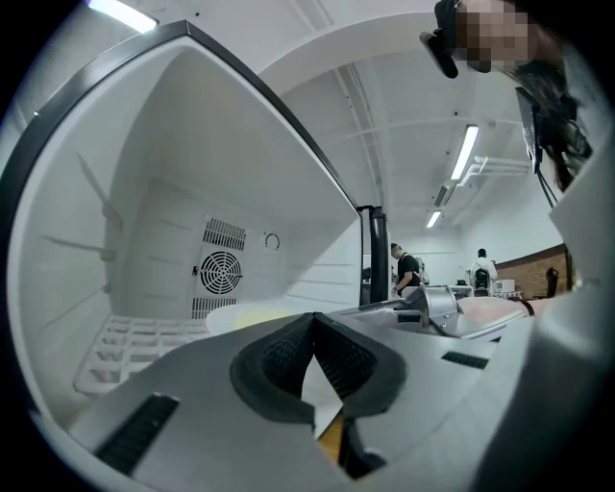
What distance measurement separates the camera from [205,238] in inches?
8.79

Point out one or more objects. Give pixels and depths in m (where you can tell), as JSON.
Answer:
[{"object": "fan grille", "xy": [221, 274], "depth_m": 0.242}, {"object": "plate", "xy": [245, 317]}]

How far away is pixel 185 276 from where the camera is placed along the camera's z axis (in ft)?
0.626

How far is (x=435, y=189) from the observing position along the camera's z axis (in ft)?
8.970

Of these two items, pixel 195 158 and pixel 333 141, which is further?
pixel 333 141

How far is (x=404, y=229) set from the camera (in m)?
4.518

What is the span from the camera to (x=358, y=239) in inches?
11.50

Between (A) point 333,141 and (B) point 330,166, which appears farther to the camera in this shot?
(A) point 333,141

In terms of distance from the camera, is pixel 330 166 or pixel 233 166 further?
pixel 330 166

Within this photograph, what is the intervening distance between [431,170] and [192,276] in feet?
12.458

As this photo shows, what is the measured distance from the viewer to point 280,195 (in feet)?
0.752

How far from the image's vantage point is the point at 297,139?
13.0 cm

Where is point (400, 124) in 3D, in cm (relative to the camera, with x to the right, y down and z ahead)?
(138.7, -182.6, 159.3)

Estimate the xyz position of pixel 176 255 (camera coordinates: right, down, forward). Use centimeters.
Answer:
(-20.7, 1.6, 18.1)

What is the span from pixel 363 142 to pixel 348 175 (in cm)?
87.0

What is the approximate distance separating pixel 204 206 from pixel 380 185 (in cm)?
365.6

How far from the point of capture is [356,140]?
2098 millimetres

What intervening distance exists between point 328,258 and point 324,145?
269.0 cm
